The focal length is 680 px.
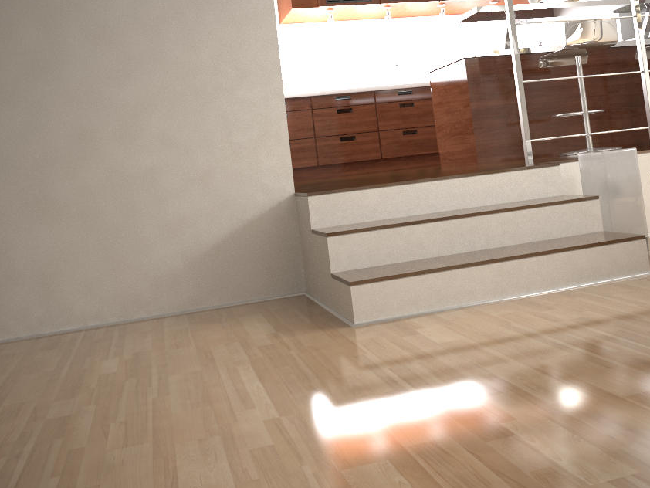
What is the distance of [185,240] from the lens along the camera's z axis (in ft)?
9.70

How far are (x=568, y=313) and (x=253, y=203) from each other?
4.61 feet

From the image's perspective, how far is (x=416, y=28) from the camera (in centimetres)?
690

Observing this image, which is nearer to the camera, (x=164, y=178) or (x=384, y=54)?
(x=164, y=178)

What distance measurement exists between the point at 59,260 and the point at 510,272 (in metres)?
1.80

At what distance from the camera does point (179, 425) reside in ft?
5.37

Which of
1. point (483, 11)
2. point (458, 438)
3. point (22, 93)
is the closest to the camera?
point (458, 438)

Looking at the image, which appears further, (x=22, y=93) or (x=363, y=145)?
(x=363, y=145)

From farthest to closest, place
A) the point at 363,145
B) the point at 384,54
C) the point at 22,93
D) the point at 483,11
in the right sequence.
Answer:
the point at 384,54, the point at 363,145, the point at 483,11, the point at 22,93

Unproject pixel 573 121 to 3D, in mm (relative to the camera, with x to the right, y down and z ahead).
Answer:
(1804, -882, 4829)

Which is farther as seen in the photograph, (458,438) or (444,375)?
(444,375)

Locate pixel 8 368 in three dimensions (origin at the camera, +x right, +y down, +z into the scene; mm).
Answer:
(-1056, 408, 2362)

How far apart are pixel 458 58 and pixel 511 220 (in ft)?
7.25

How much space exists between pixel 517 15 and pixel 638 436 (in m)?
3.99

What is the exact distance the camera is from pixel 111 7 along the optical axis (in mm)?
2790

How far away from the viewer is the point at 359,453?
1373 millimetres

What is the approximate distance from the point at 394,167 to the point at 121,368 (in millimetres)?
4468

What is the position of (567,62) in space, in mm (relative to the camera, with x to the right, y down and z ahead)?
(1684, -1242, 4541)

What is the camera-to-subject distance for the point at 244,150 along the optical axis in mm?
2983

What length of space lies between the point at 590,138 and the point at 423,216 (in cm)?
214

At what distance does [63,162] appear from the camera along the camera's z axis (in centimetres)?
280

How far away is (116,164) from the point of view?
2855 mm

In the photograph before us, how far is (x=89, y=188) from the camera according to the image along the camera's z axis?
2.84m
